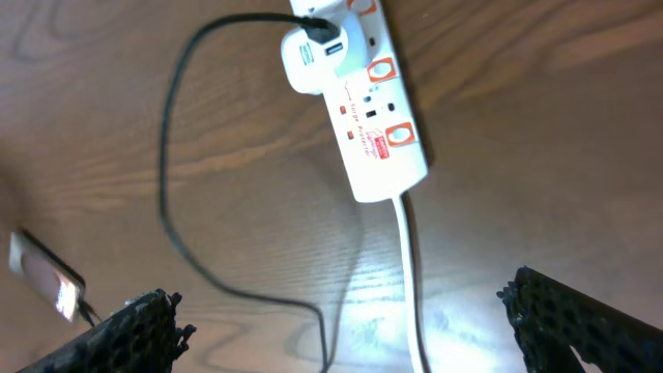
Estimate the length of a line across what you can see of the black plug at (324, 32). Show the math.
Real size ~ 2.1 cm
Opposite edges: (309, 25), (335, 38)
Size in pixels = sqrt((335 - 309)**2 + (38 - 25)**2) = 29 px
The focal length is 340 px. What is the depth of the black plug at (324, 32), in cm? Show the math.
Distance from the camera = focal length * real size / size in pixels = 340 * 2.1 / 29 = 24.6 cm
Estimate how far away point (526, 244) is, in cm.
27.1
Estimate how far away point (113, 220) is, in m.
0.45
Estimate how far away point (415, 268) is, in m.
0.31
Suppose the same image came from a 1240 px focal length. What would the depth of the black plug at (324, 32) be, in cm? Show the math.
Distance from the camera = focal length * real size / size in pixels = 1240 * 2.1 / 29 = 89.8 cm
